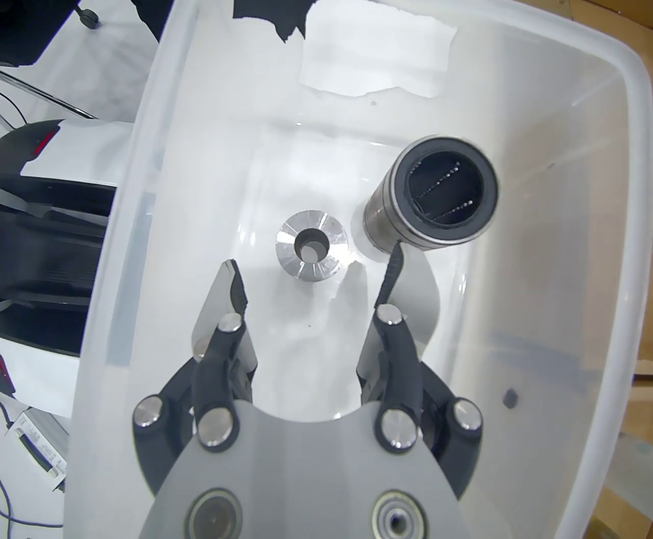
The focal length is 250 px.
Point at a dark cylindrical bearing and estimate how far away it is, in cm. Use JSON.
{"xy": [438, 195], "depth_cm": 13.0}
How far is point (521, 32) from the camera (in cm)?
8.8
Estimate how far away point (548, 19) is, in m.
0.082
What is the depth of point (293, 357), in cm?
17.3
